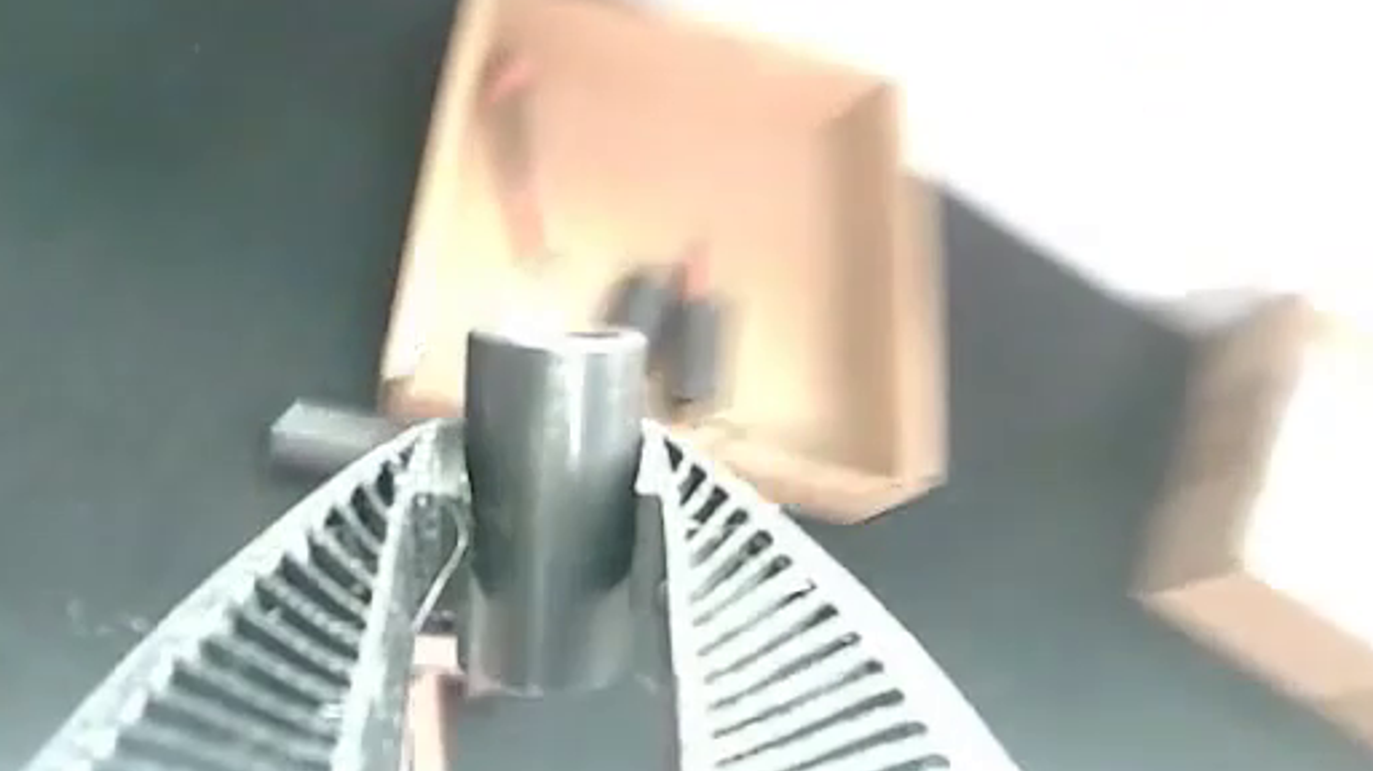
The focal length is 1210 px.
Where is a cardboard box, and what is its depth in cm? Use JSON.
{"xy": [1291, 558], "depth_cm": 38.3}
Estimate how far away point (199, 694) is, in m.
0.091
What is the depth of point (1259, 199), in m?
0.411
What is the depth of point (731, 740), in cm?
8.9
